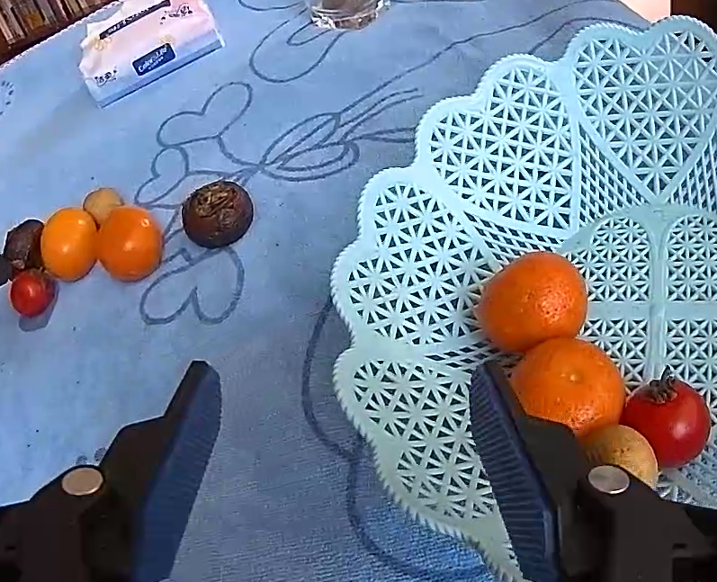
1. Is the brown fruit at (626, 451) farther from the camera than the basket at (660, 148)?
no
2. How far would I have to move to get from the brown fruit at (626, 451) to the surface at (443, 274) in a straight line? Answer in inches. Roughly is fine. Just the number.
4
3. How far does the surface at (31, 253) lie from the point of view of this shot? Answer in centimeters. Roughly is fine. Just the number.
29
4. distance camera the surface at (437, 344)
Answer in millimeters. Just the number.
197
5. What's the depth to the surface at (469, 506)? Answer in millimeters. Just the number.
142
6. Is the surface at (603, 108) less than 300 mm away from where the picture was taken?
yes
